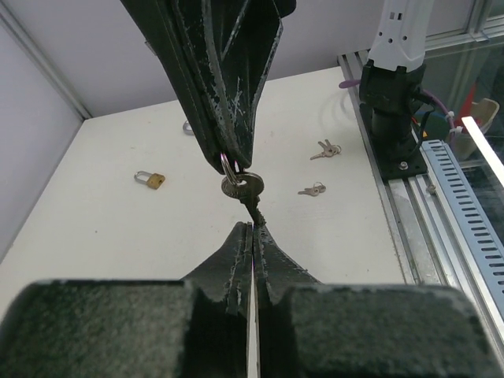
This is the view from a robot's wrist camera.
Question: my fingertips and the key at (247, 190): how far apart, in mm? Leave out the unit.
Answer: 40

